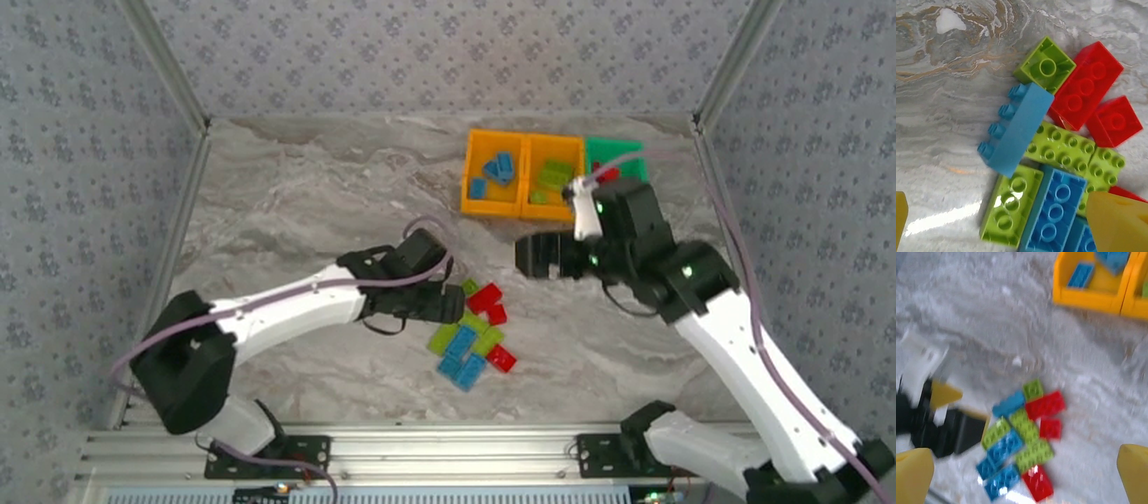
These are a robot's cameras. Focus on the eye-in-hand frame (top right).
[request] Homework: in the wrist camera image, how far above or below the gripper axis is the long red brick at pixel (x=1086, y=85)? (in m)
[reply] up by 0.031 m
[request] Which direction, left or right, aligns the end effector with the long blue brick at pixel (x=1017, y=130)?
[reply] right
[request] My fingers vs the flat blue eight-stud brick at pixel (x=1054, y=209): how far apart, left to right? (in m)
[reply] right by 0.046 m
[request] Determine the lateral and vertical displacement of the end effector required to align it with the square lime-green brick at pixel (x=1045, y=63) in the end effector's frame. (in m)
[reply] right by 0.036 m; up by 0.047 m
[request] Left/right offset of the small square red brick at pixel (x=1113, y=121) with respect to the end effector? (in m)
[reply] right by 0.094 m
